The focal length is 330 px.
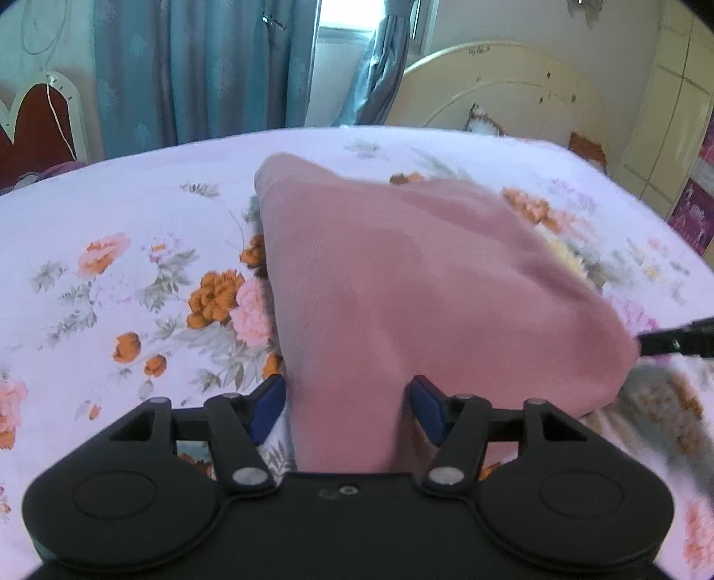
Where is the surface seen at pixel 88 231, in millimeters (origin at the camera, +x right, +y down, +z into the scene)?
(-267, -75, 258)

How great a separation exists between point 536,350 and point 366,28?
1.469m

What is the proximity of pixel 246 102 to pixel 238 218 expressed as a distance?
1.084m

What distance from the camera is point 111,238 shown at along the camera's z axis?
25.1 cm

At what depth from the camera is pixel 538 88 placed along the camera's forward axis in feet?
4.323

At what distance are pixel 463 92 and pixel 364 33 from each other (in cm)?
54.8

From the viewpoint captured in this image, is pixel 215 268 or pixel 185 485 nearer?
pixel 185 485

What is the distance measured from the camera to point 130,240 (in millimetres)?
251

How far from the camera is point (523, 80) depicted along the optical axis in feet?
4.186

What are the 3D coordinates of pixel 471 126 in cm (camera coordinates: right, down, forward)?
(59.3, -86.3, 137.0)

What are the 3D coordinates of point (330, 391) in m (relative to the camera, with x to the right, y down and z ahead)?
(-0.008, 0.036, 0.133)

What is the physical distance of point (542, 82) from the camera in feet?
4.252

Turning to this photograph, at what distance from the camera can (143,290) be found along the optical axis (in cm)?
21.1

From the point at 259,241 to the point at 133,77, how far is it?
3.869 ft

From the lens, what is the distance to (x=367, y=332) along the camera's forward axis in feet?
0.493

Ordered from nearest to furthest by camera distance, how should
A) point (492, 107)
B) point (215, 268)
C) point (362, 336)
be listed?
point (362, 336) < point (215, 268) < point (492, 107)

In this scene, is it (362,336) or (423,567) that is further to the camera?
(362,336)

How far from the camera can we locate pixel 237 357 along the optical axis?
18.2 centimetres

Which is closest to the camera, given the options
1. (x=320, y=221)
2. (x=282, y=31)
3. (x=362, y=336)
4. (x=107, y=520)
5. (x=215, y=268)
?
(x=107, y=520)

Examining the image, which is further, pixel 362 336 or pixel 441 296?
pixel 441 296

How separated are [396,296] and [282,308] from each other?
0.193 ft

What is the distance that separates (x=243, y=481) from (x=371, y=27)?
5.102ft

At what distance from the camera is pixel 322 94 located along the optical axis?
1184mm
